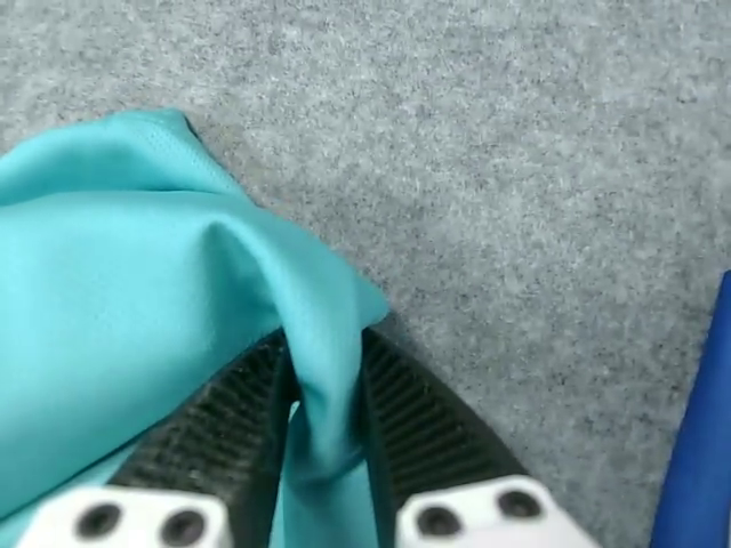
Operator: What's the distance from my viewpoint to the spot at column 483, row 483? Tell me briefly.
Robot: Close to 3.2 in.
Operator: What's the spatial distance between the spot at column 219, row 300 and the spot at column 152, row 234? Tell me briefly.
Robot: I'd say 0.9 in.
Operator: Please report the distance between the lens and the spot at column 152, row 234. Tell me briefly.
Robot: 5.1 in or so.
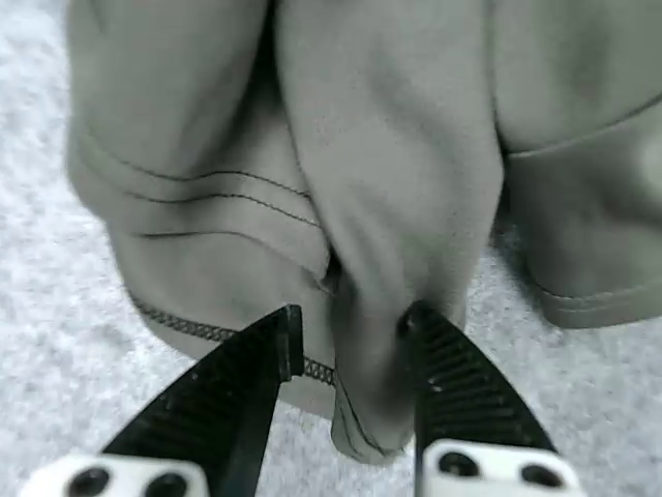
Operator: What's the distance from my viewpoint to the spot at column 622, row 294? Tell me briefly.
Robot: Close to 4.7 in.
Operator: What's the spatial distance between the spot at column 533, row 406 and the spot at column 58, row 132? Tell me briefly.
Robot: I'd say 6.7 in.
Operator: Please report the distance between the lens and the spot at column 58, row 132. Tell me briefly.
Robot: 5.2 in or so.
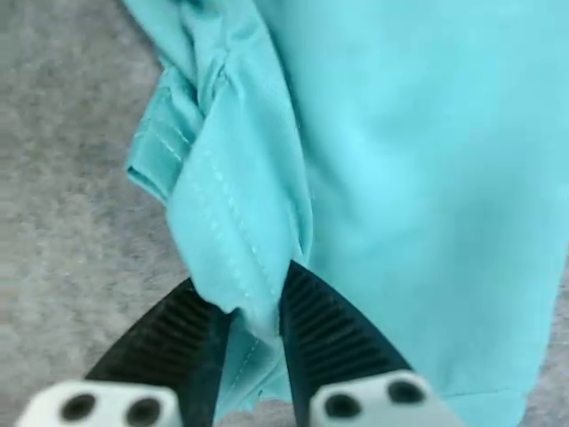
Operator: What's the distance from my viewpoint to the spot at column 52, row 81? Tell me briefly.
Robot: Close to 5.6 in.
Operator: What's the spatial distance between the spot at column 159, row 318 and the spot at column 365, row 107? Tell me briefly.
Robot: I'd say 3.4 in.
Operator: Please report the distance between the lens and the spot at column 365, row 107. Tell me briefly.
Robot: 5.1 in or so.
